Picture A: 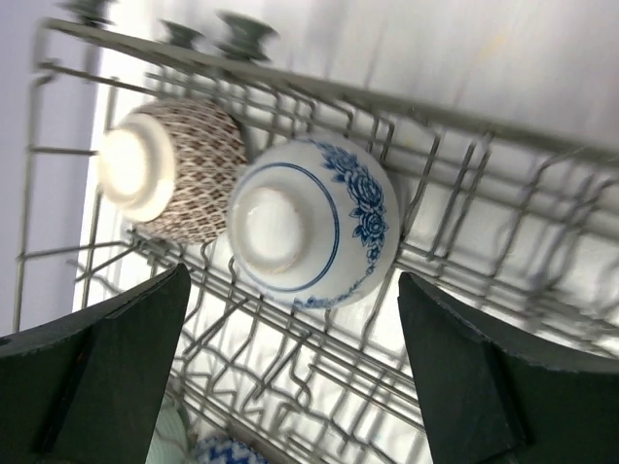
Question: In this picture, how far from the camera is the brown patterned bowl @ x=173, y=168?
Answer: 246 mm

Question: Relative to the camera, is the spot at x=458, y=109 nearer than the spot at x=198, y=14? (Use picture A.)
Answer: yep

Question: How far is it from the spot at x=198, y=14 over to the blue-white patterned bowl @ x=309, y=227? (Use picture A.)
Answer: 213 mm

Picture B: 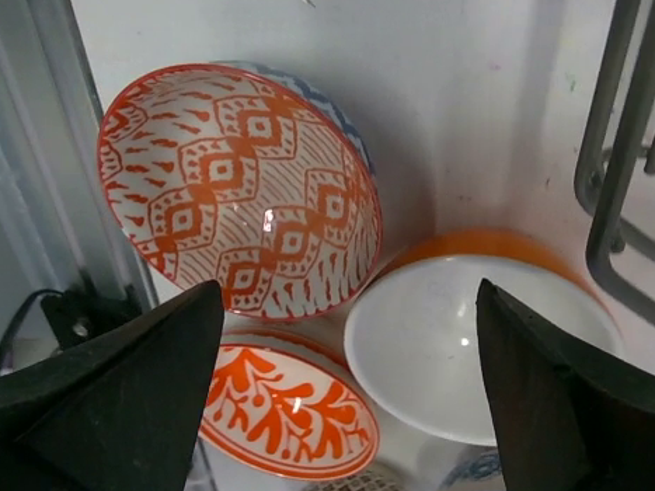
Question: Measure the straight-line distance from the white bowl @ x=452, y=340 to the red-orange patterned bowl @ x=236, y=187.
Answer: 133 mm

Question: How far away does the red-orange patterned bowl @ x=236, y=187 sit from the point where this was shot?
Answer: 264 mm

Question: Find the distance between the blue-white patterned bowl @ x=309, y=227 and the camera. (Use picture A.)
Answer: 206 mm

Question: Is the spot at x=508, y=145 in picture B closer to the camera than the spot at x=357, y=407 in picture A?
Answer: yep

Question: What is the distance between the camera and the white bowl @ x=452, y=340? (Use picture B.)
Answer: 282 mm

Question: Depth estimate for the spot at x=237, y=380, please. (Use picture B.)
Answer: 340 mm

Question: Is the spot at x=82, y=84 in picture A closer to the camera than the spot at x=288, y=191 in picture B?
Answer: nope

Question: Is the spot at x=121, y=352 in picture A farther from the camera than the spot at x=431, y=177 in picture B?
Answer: nope

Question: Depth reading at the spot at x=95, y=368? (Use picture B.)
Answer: 90 mm

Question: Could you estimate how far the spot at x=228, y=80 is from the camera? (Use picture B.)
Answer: 219 mm

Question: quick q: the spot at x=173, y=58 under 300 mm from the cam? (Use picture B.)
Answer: yep

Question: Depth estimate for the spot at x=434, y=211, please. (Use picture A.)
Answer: 239 mm

